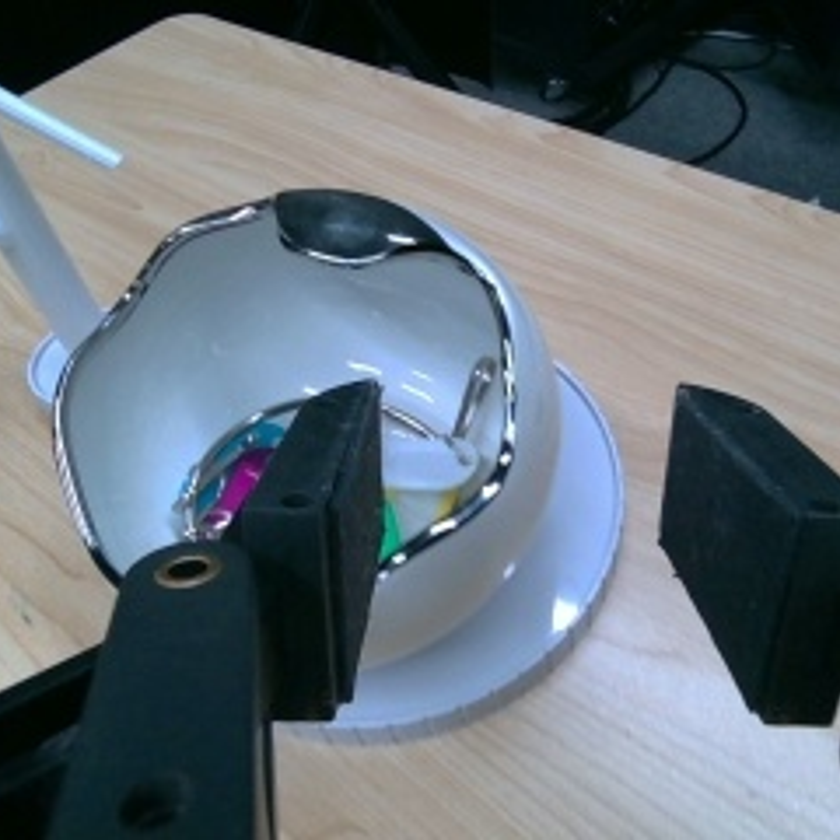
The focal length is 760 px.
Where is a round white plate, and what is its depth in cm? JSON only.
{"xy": [442, 687], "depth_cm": 22.1}
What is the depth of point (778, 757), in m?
0.215
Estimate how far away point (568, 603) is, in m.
0.233
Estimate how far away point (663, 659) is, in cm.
23.5
